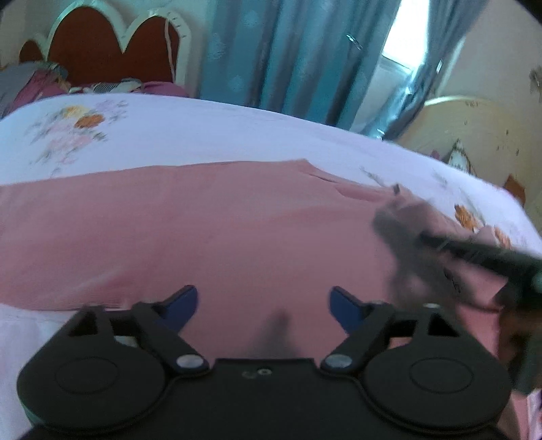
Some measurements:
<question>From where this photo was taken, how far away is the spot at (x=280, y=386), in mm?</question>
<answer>52 mm</answer>
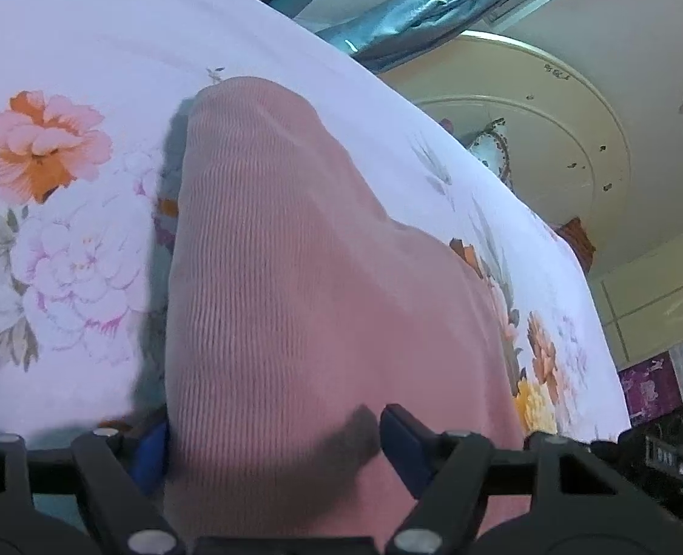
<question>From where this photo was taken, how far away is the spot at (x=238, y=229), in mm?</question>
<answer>153 mm</answer>
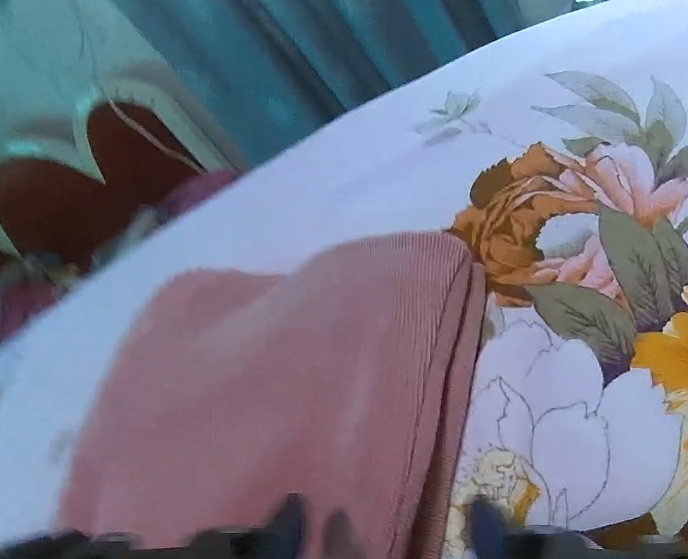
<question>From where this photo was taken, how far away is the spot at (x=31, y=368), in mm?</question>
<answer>609 mm</answer>
